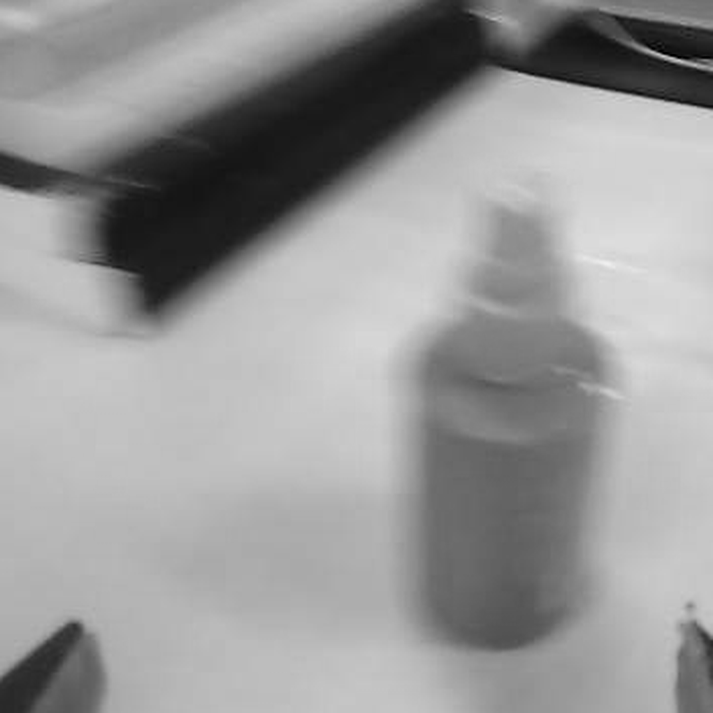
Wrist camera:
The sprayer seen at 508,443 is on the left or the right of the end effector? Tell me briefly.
The answer is right.

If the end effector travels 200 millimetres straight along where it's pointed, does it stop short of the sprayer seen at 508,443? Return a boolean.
false

